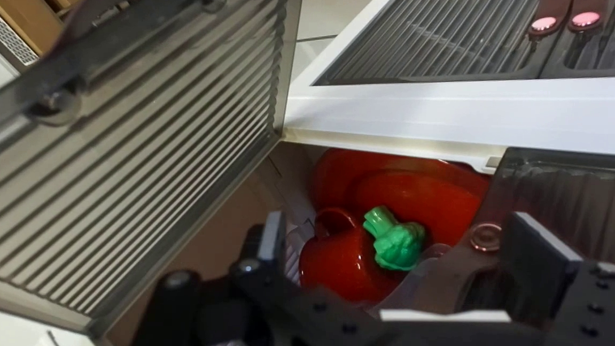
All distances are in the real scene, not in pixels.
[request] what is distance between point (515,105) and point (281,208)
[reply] 24.4 cm
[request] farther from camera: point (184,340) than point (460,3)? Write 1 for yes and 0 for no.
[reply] 0
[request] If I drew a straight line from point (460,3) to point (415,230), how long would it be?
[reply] 21.6 cm
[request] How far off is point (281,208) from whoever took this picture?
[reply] 40.3 cm
